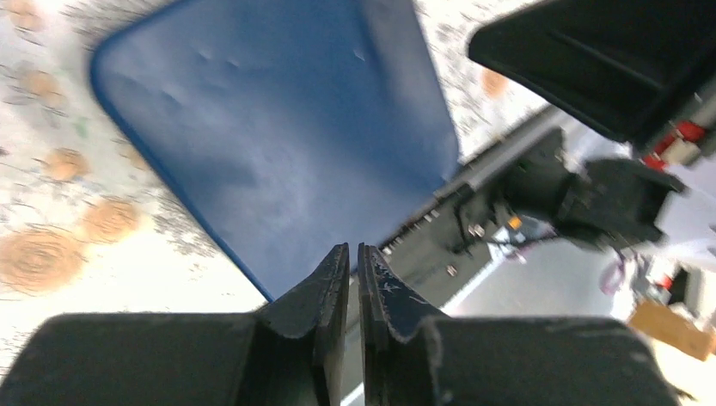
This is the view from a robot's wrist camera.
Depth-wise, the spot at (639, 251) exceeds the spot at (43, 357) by thirty centimetres.
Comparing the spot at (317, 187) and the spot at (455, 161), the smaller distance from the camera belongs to the spot at (317, 187).
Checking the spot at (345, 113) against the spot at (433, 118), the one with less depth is the spot at (345, 113).
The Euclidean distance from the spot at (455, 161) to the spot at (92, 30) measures twenty-five centimetres.
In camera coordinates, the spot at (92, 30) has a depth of twenty centimetres.
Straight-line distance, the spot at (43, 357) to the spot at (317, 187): nineteen centimetres.
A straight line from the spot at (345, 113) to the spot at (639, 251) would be thirty centimetres long.
